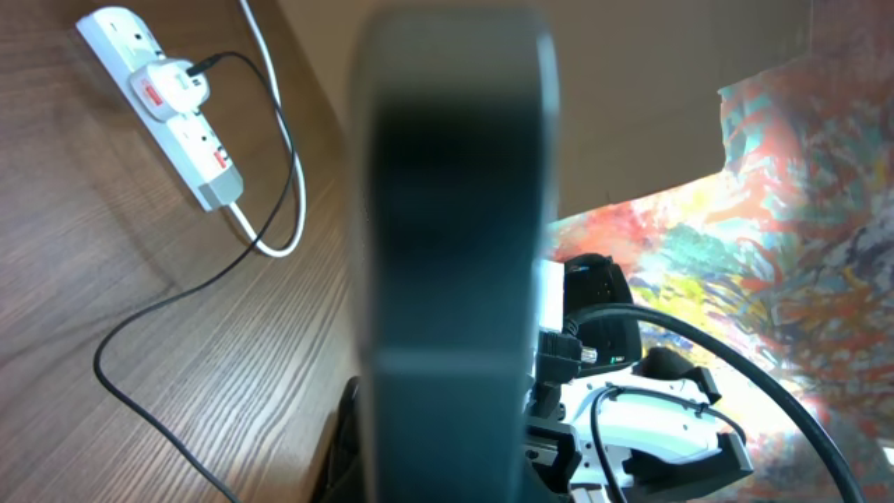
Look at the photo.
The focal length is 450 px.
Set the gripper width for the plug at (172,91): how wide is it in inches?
1.9 in
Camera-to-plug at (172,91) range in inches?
16.3 in
